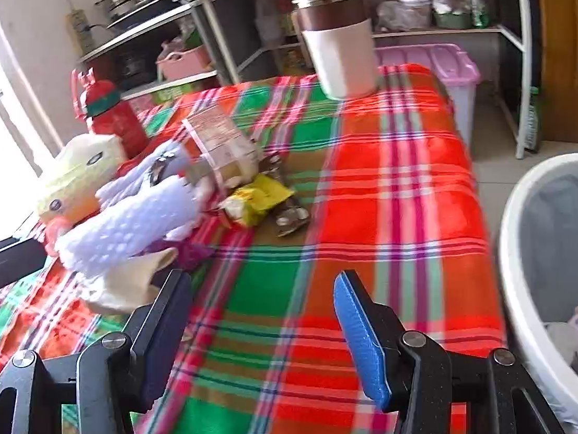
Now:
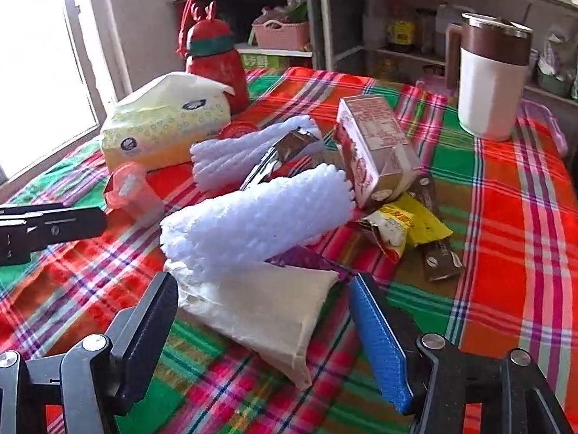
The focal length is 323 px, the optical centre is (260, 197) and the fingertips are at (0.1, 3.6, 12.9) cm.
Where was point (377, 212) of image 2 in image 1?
[229, 197]
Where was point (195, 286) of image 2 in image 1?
[90, 283]
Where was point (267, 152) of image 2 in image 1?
[144, 179]
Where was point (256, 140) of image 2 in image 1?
[138, 172]
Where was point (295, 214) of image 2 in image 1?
[138, 219]
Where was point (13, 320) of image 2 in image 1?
[4, 360]
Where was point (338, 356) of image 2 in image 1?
[212, 313]
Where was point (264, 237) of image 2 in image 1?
[119, 240]
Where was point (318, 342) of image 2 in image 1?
[196, 306]
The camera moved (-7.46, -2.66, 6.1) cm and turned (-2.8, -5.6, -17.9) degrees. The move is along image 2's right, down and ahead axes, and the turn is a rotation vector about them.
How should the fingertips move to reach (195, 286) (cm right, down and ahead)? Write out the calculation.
In image 1: (90, 283)
Lens distortion: too large to triangulate
Depth by eye: about 13.8 cm
Right of the camera: about -2.9 cm
Down from the camera: about 3.9 cm
From the fingertips = (right, down, depth) - fingertips = (-2.9, 3.9, 13.8) - (0.1, 3.6, 12.9) = (-3.0, 0.3, 0.9) cm
Between the fingers? maybe
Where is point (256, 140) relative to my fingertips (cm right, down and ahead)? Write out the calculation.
In image 1: (138, 172)
Lens distortion: too large to triangulate
Depth by eye: about 25.9 cm
Right of the camera = (x - centre x) * depth / focal length = (256 - 260) * 25.9 / 323 = -0.3 cm
Down from the camera = (y - centre y) * depth / focal length = (140 - 197) * 25.9 / 323 = -4.6 cm
From the fingertips = (right, down, depth) - fingertips = (-0.3, -4.6, 25.9) - (0.1, 3.6, 12.9) = (-0.4, -8.2, 13.0) cm
Between the fingers? no
